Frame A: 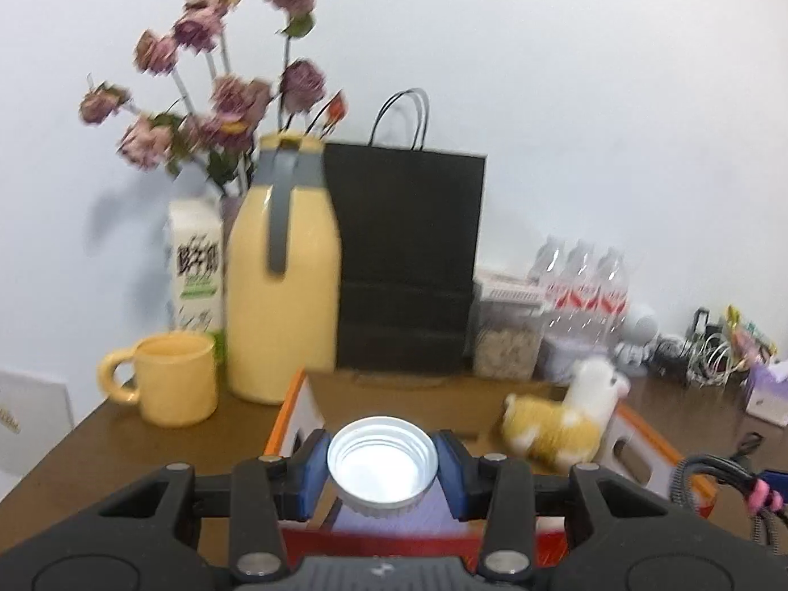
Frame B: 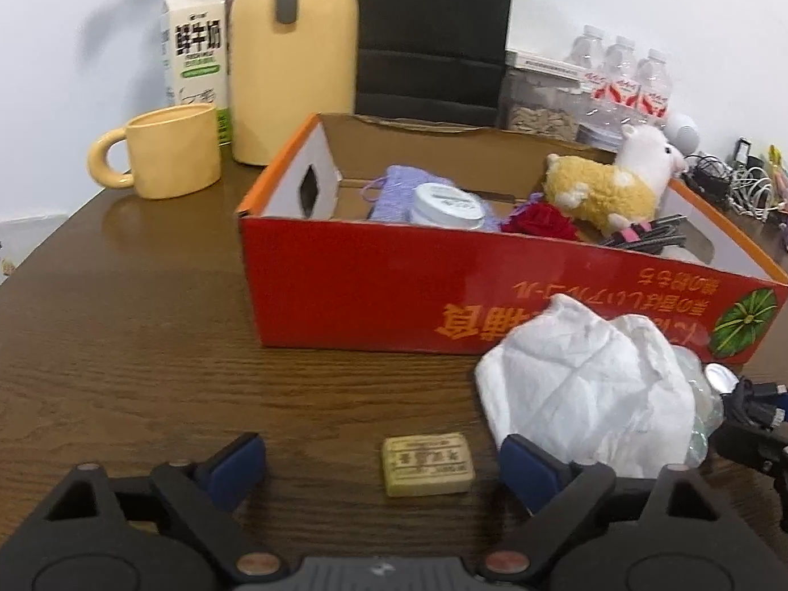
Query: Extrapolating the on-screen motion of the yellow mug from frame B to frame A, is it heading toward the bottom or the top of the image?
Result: the bottom
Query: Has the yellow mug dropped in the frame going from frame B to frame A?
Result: yes
